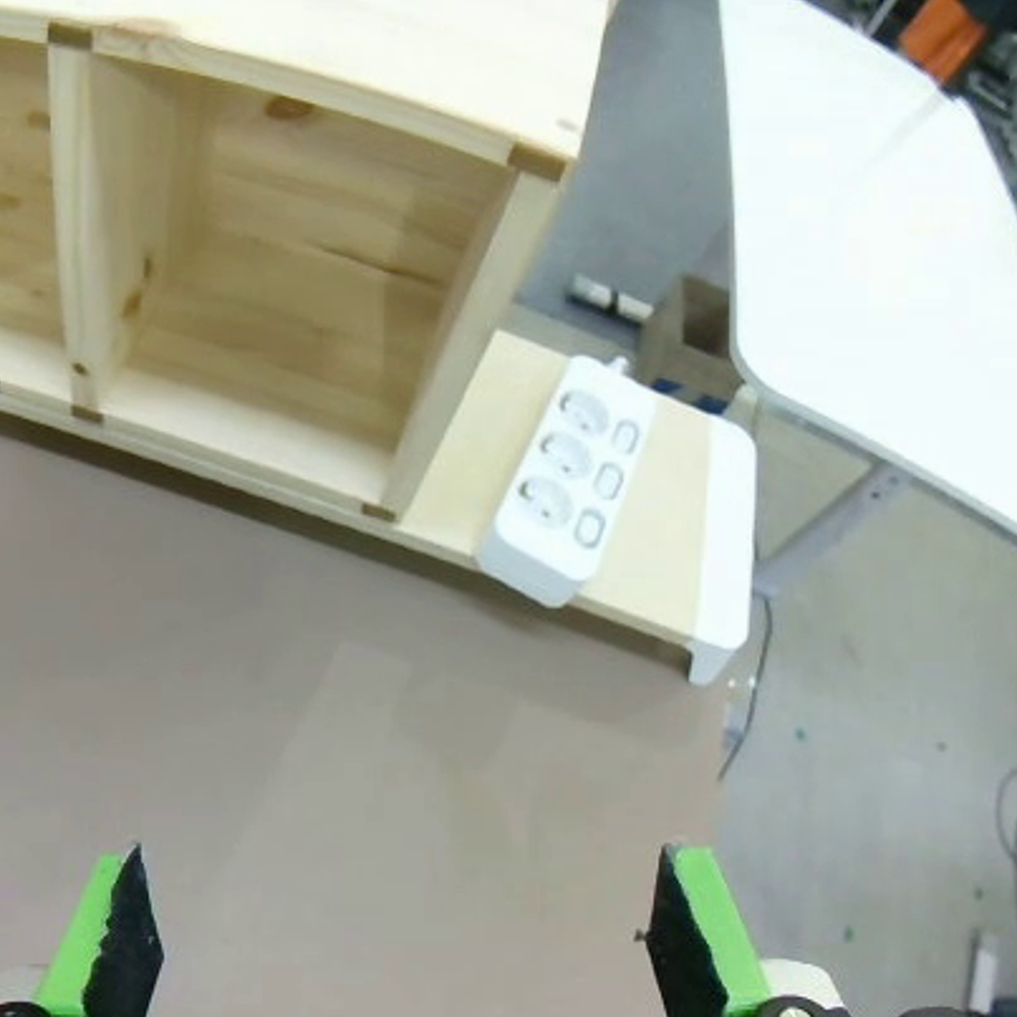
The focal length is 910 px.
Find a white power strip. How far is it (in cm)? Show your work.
Position in the image: (543, 543)
Edge pixels: (525, 455), (621, 501)
Apparent size = √((621 - 525)² + (501 - 455)²) = 106 px
Physical size ≈ 6.7 cm
Distance from the camera = focal length · physical size / apparent size = 910 · 6.7 / 106 = 57.5 cm
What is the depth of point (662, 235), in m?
2.311
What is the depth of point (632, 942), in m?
0.542
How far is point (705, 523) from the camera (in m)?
0.622
